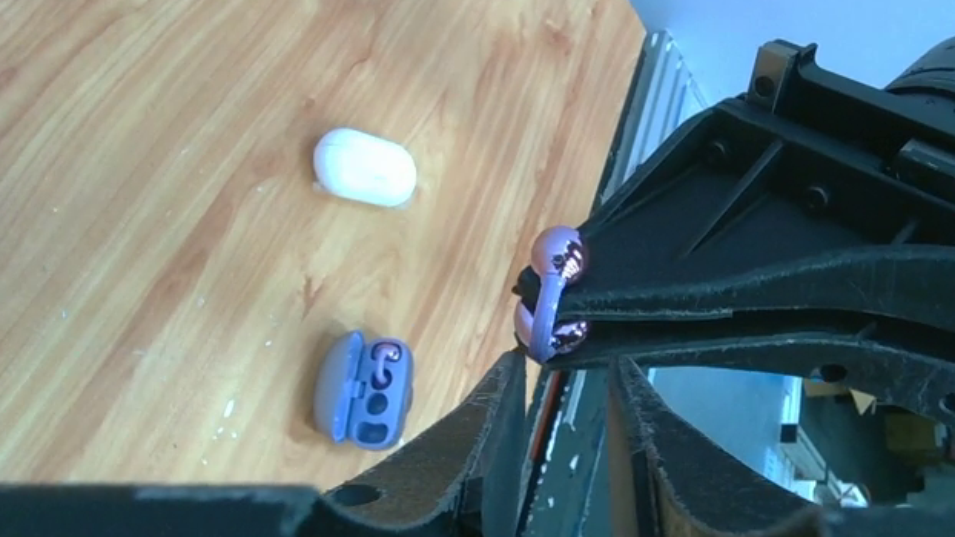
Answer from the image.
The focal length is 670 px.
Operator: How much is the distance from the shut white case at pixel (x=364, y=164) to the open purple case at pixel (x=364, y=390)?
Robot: About 12.9 centimetres apart.
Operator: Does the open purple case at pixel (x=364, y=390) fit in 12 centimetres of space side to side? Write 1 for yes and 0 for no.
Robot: 1
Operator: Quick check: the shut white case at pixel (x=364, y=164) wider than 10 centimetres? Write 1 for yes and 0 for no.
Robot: 0
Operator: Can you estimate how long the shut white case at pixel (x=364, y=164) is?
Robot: I make the shut white case at pixel (x=364, y=164) about 6.4 centimetres.
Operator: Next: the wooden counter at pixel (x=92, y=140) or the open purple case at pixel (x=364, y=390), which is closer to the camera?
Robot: Pretty sure it's the wooden counter.
